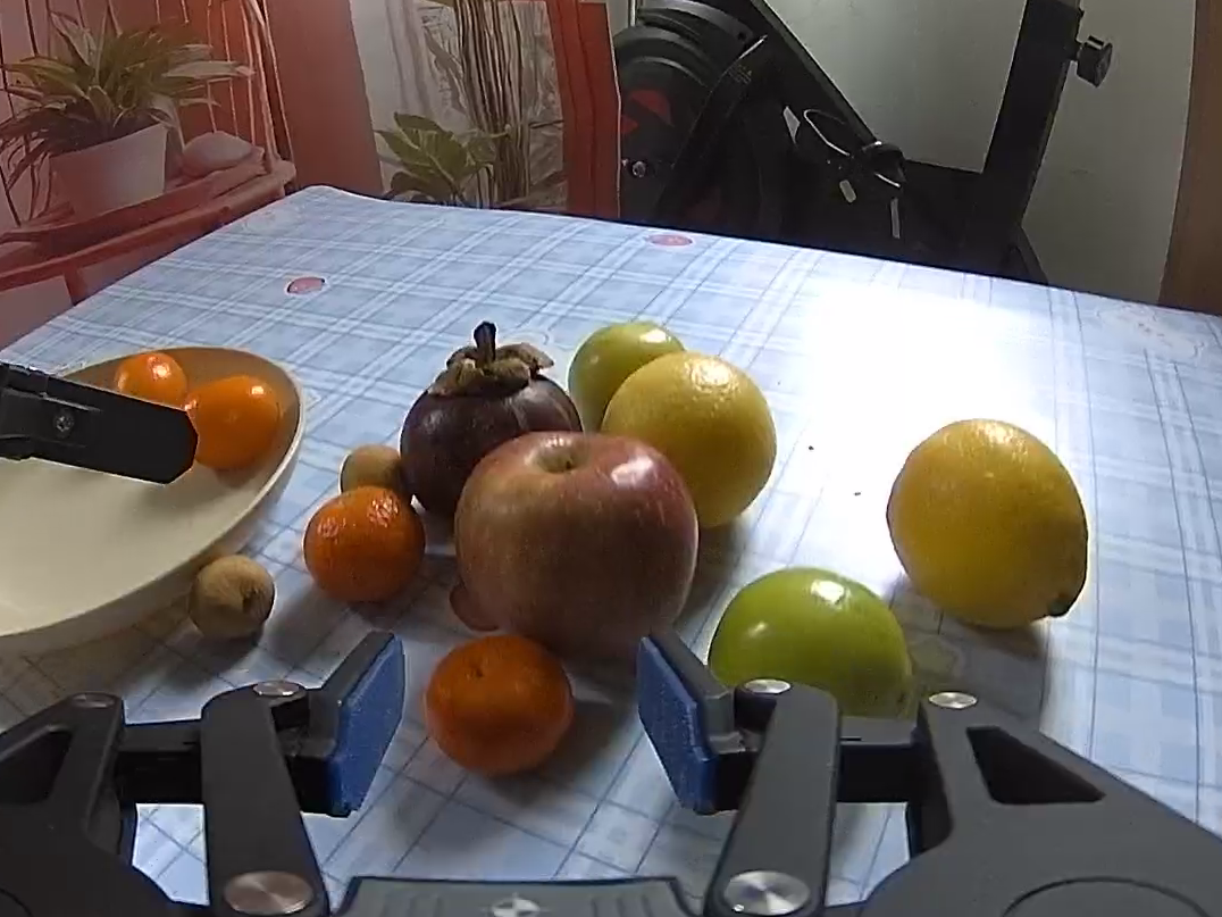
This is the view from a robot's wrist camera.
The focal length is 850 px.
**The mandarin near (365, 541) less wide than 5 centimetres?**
yes

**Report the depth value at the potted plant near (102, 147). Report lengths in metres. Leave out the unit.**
0.844

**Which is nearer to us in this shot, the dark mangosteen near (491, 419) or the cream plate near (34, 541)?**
dark mangosteen

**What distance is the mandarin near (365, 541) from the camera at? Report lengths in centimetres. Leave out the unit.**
25.1

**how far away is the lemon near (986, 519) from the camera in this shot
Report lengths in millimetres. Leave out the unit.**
198

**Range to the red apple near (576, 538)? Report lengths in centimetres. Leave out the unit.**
20.3

